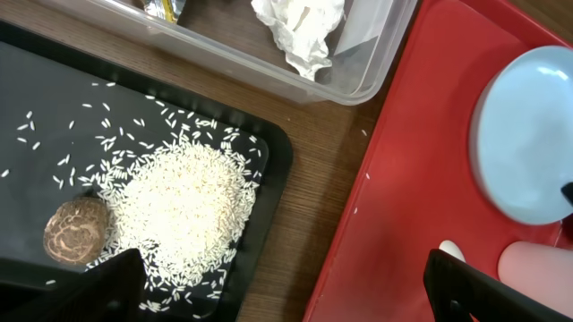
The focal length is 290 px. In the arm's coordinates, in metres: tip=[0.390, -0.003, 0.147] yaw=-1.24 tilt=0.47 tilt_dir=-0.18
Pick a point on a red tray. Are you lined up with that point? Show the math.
Red tray: at (418, 206)
Spot straight below the gripper: (241, 192)
Offset right in the picture ≈ 0.176 m
Offset up in the picture ≈ -0.020 m
Picture right, in the arm's axes = (cos(yaw), sin(yaw)) = (cos(-1.24), sin(-1.24)) = (0.325, -0.946)
Picture up, in the arm's axes = (-sin(yaw), cos(yaw)) = (0.946, 0.325)
Move = offset right · picture right + offset up · picture up = 0.176 · (0.325, -0.946) + (-0.020) · (0.946, 0.325) = (0.038, -0.173) m
Goal = tip + move = (0.390, -0.003) + (0.038, -0.173) = (0.428, -0.176) m
Distance to move = √(0.038² + (-0.173)²) = 0.177 m
Lined up (within 0.02 m)? 0.177 ≥ 0.02, so no
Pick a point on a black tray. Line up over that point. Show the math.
Black tray: at (32, 198)
Spot straight below the gripper: (241, 192)
Offset right in the picture ≈ -0.151 m
Offset up in the picture ≈ 0.000 m
Picture right, in the arm's axes = (cos(yaw), sin(yaw)) = (cos(-1.24), sin(-1.24)) = (0.325, -0.946)
Picture up, in the arm's axes = (-sin(yaw), cos(yaw)) = (0.946, 0.325)
Move = offset right · picture right + offset up · picture up = -0.151 · (0.325, -0.946) + 0.000 · (0.946, 0.325) = (-0.049, 0.143) m
Goal = tip + move = (0.390, -0.003) + (-0.049, 0.143) = (0.341, 0.140) m
Distance to move = √((-0.049)² + 0.143²) = 0.151 m
Lined up to begin with (within 0.02 m)? 0.151 ≥ 0.02, so no
